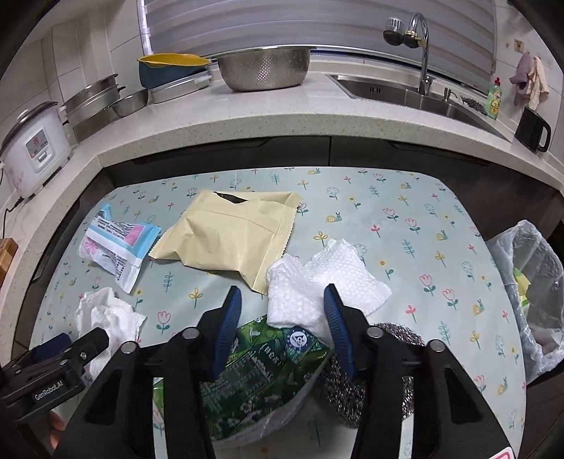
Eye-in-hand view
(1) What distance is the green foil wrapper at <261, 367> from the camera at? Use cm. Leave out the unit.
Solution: 11.6
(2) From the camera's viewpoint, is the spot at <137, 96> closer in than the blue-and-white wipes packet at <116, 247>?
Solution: no
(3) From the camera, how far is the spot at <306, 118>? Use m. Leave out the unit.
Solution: 0.306
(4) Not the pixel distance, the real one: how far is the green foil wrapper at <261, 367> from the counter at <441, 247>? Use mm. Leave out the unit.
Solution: 220
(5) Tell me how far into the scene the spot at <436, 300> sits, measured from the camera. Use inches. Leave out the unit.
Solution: 6.4
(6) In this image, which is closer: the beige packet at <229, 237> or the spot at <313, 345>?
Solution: spot at <313, 345>
